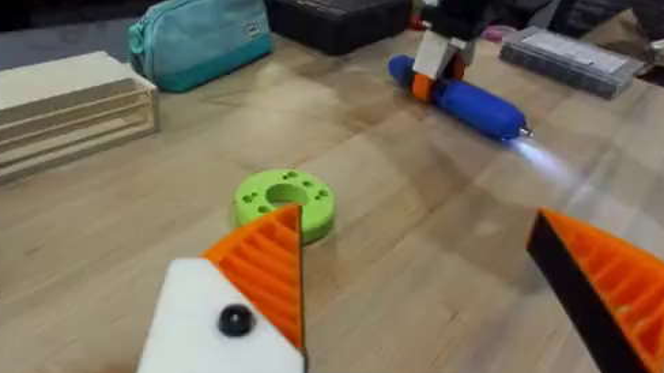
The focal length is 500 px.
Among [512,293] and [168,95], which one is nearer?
[512,293]

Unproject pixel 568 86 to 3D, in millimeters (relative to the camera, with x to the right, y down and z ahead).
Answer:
(368, -156, 807)

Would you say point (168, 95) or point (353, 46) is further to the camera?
point (353, 46)

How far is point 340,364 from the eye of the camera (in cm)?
32.8

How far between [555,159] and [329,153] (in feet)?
0.90

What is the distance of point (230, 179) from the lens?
478mm

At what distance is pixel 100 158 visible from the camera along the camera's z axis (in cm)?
47.3

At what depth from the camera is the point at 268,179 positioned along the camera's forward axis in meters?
0.45

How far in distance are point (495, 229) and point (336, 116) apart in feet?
0.79

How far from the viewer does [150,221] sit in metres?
0.41

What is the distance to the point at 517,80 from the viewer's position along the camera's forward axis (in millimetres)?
799

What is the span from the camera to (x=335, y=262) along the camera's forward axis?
40.7 centimetres

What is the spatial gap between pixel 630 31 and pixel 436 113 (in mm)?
1095

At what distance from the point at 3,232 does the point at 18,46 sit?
111.8 centimetres

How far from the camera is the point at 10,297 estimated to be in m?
0.33

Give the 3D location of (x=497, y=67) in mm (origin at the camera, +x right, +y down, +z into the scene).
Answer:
(267, -193, 832)

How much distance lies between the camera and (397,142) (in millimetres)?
586

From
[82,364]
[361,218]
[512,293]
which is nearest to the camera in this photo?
[82,364]

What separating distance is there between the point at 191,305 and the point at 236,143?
0.39 metres

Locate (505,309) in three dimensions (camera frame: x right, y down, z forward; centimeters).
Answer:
(13.6, 9.7, 39.4)

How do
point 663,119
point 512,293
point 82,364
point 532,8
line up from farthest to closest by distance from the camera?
1. point 532,8
2. point 663,119
3. point 512,293
4. point 82,364

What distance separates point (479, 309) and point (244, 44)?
0.47 m

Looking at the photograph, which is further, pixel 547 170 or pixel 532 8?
pixel 532 8
